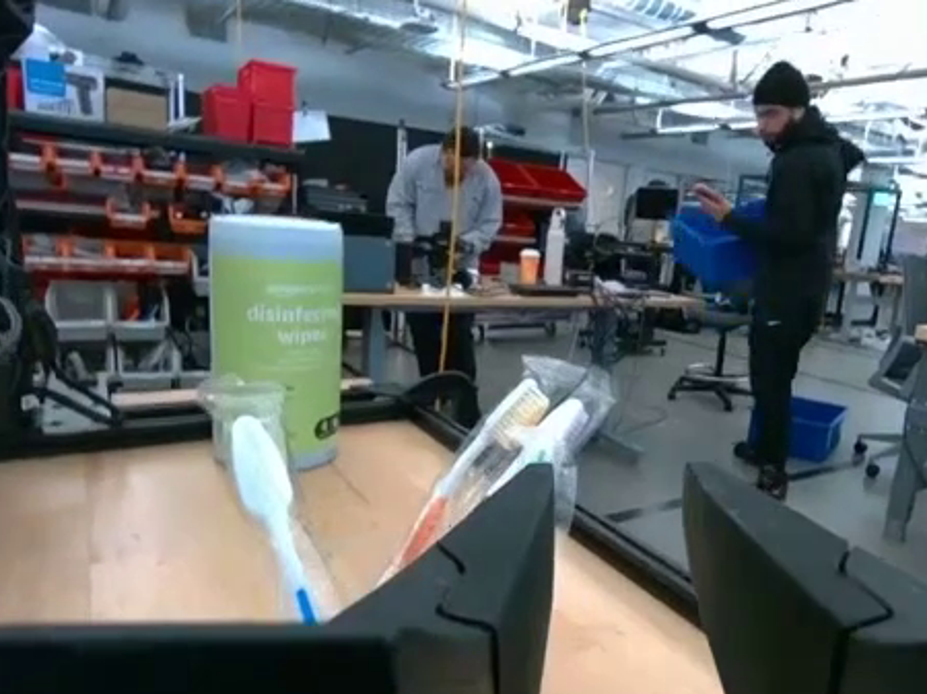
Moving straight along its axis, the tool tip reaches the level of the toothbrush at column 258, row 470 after 3 inches.
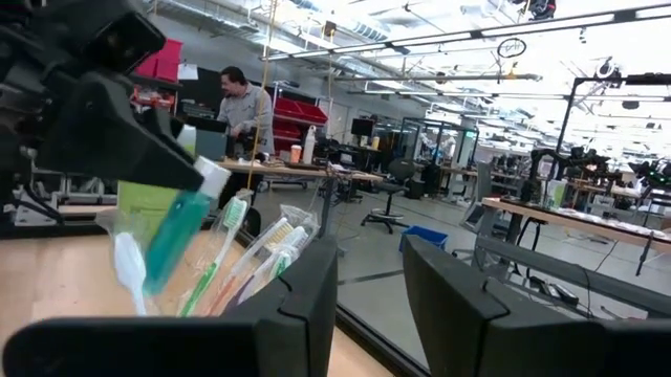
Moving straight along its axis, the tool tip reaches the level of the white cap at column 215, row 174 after 5 inches.
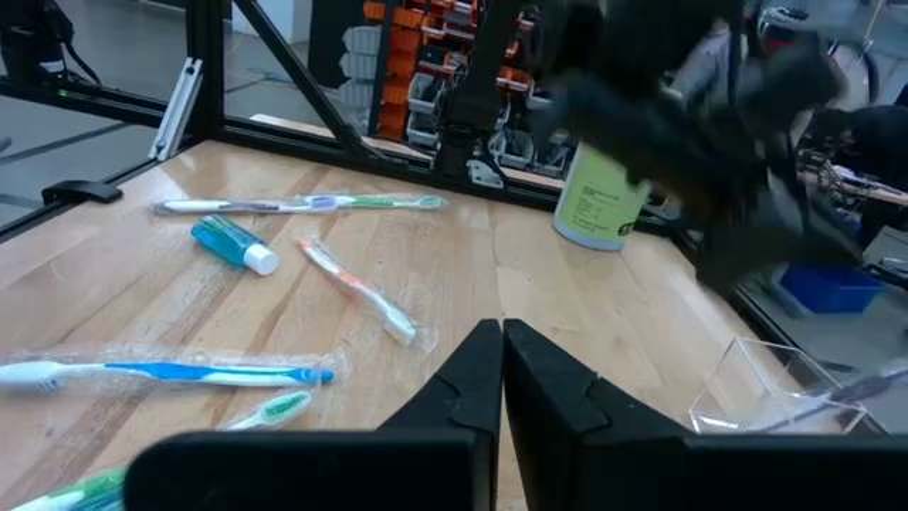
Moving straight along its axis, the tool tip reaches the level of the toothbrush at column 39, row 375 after 5 inches.
